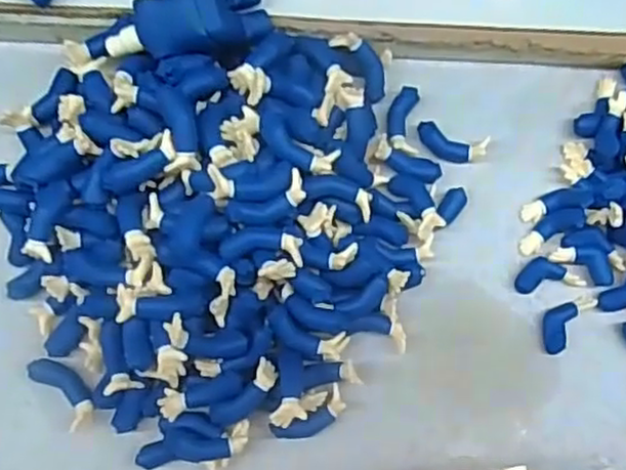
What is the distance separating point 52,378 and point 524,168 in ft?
0.650

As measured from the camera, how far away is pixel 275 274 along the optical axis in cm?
23.8

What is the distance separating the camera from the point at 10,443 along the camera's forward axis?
25.4 centimetres

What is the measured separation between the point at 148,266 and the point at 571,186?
6.63 inches

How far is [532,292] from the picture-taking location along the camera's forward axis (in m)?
0.267

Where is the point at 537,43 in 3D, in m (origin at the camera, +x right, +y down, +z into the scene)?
(0.092, -0.076, 0.279)

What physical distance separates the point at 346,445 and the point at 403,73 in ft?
0.499

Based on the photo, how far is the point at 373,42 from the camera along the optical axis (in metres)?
0.282

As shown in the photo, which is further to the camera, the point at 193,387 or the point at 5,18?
the point at 5,18

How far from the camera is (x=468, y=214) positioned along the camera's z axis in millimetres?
275

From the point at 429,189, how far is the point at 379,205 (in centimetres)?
2.1

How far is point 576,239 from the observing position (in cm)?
26.8

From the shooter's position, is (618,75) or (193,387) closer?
(193,387)

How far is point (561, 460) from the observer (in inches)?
9.79

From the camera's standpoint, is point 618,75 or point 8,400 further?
point 618,75

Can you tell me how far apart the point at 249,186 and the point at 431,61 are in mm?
105

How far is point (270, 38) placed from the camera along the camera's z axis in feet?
0.876

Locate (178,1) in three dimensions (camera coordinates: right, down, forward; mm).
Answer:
(-44, -79, 259)

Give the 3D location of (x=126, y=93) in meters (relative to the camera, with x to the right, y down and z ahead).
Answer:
(-0.063, -0.047, 0.257)

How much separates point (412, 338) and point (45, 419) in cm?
13.8

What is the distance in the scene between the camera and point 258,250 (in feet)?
0.813
